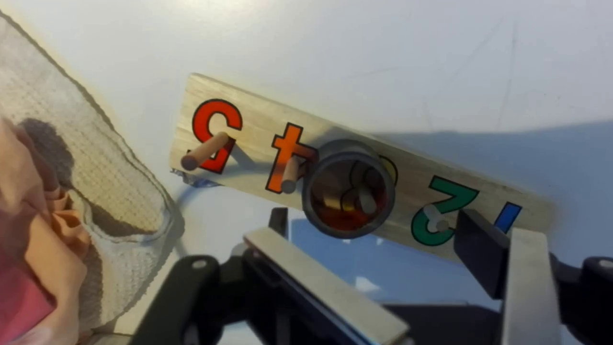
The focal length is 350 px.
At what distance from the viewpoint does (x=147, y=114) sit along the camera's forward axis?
0.200m

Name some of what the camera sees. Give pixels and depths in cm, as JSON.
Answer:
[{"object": "wooden strip", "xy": [249, 112], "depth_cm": 18.2}]

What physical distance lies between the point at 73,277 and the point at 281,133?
0.479 ft

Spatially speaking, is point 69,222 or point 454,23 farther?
point 69,222

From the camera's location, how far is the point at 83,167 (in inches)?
8.18

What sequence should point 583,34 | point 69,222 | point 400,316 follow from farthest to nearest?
point 69,222 → point 583,34 → point 400,316

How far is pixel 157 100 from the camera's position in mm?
197

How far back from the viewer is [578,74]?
0.183 meters

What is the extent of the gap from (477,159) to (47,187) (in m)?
0.246

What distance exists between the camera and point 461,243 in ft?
0.521

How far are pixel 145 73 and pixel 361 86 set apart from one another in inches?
4.64

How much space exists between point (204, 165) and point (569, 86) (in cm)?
19.9

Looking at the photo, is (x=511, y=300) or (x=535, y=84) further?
(x=535, y=84)

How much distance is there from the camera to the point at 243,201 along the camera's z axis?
21.5 centimetres

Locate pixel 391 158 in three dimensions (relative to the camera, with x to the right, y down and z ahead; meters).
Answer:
(0.045, -0.009, 0.190)

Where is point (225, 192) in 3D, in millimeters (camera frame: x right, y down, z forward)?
(-50, 11, 214)

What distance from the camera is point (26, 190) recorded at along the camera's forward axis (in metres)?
0.186

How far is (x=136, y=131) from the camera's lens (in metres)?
0.203
